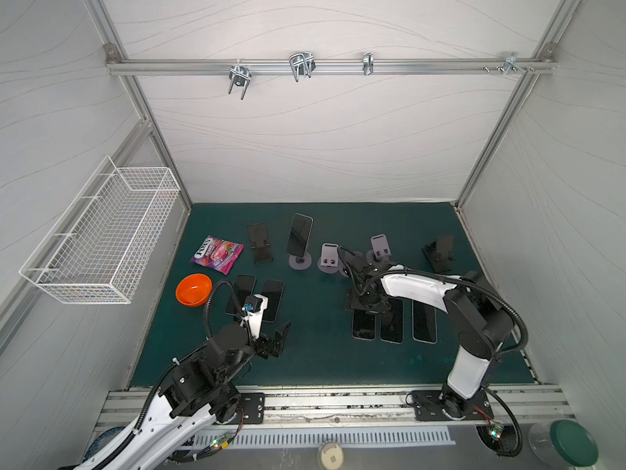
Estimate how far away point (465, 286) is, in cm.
54.3
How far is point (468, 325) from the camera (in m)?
0.485
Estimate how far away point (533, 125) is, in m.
0.880
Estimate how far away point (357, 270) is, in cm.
76.3
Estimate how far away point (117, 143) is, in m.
0.834
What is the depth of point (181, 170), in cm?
113.3
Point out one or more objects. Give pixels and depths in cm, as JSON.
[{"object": "black folding phone stand", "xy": [262, 242], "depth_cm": 104.4}, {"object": "white wire basket", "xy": [108, 235], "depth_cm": 72.4}, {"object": "green lid jar", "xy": [562, 443], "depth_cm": 61.9}, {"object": "grey round stand base", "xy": [297, 262], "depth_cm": 105.4}]
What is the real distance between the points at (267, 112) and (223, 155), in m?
0.245
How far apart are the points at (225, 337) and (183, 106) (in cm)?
76.8
